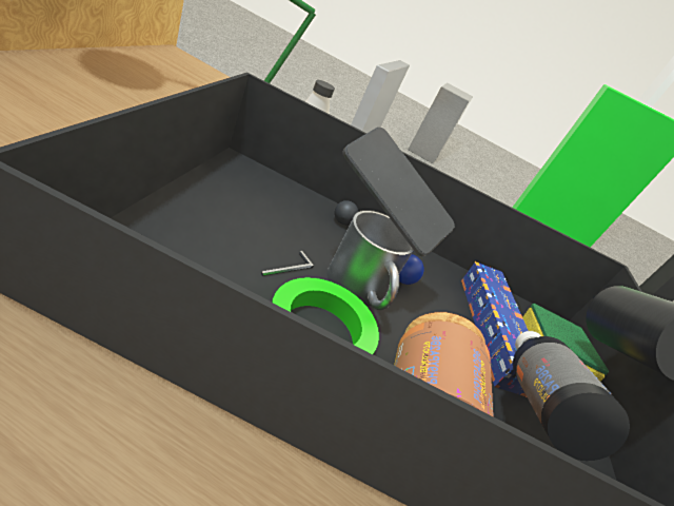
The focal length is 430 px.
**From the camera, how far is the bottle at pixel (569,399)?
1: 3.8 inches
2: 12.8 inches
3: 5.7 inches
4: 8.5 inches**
2

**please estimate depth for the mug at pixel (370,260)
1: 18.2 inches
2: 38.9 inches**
1

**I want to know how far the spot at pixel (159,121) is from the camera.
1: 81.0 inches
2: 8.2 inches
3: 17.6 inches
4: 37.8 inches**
3

